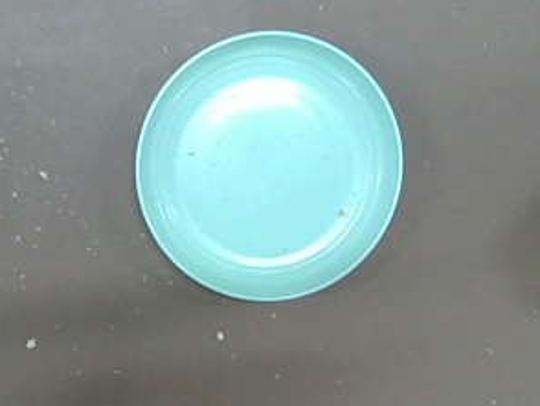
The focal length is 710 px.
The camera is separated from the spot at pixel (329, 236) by 56.5 cm.
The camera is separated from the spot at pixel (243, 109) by 54.5 cm.
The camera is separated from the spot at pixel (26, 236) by 53.4 cm.
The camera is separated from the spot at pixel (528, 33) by 57.8 cm.
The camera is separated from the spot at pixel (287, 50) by 53.7 cm.
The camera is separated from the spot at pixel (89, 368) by 55.2 cm.
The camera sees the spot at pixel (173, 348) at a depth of 56.1 cm.
